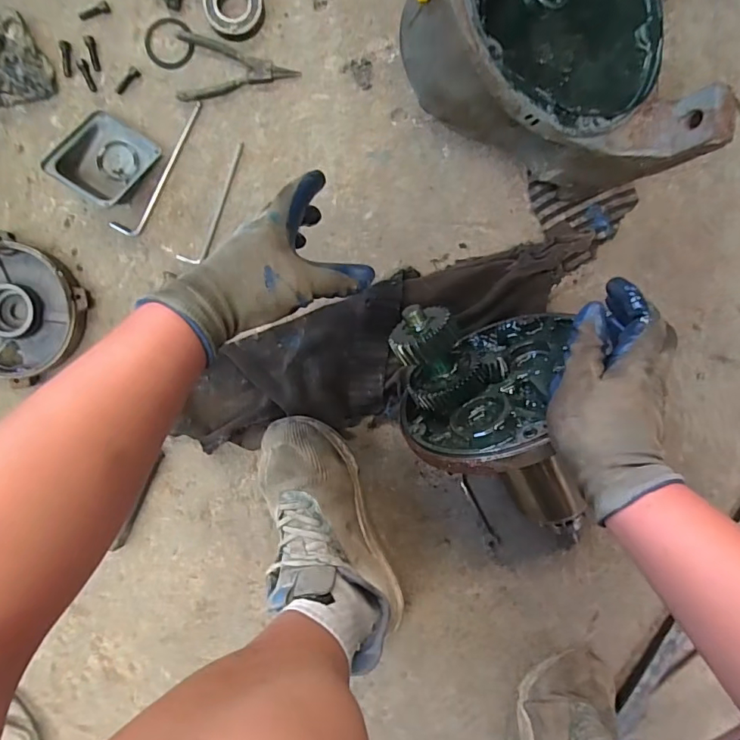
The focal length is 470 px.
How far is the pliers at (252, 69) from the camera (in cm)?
57.9
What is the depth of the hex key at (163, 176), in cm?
56.8
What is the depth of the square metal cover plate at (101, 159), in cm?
56.7
